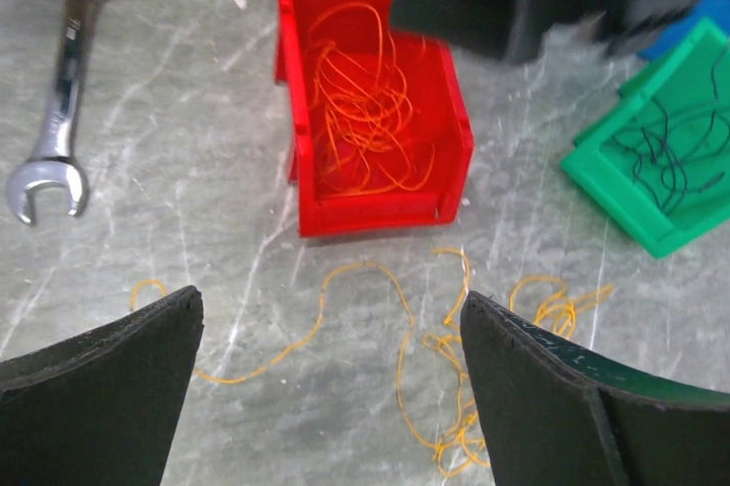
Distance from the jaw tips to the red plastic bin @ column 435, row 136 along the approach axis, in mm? Around 190 millimetres forward.
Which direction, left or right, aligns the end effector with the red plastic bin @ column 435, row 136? For the red plastic bin @ column 435, row 136, it's right.
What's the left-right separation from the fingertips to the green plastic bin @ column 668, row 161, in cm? Close to 32.2 centimetres right.
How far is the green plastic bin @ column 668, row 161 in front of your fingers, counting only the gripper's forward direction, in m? Close to 0.261 metres.
